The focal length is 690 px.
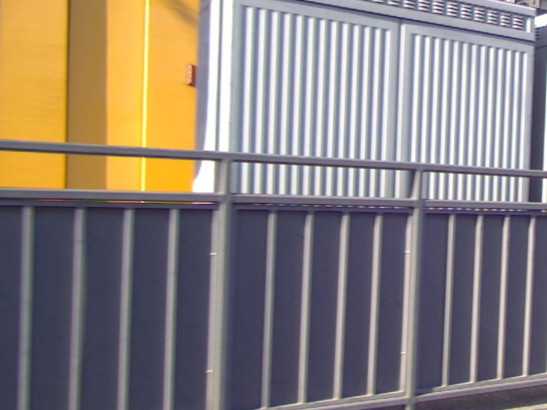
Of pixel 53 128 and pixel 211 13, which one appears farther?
pixel 53 128

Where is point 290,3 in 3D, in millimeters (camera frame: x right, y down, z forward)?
(66, -718, 2627)

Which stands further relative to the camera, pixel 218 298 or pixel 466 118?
pixel 466 118

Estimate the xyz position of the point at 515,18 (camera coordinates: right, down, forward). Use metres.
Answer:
(1.07, -0.80, 2.95)

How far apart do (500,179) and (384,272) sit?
847 millimetres

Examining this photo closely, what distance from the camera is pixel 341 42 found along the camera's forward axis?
2699mm

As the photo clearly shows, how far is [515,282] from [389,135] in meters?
0.77

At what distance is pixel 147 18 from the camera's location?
22.4ft

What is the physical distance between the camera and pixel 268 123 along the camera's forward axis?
8.63ft

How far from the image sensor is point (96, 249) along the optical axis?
7.20 feet

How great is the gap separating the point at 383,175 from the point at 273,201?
47 cm

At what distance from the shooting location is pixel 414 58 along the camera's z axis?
2.82m

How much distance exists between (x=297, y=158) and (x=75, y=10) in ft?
15.3

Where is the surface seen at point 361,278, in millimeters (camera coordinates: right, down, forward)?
(316, 254, 2485)

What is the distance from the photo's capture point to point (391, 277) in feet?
8.20

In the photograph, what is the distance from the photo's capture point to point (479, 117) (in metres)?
2.93

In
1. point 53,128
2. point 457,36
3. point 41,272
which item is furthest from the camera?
point 53,128

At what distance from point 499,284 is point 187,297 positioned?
1207 mm

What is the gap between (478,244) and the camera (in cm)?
260

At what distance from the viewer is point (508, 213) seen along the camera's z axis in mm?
2979

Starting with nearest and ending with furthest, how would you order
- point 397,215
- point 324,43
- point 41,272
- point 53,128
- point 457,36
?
1. point 41,272
2. point 397,215
3. point 324,43
4. point 457,36
5. point 53,128

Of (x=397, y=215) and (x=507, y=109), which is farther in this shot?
(x=507, y=109)

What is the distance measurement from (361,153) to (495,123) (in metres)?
0.67
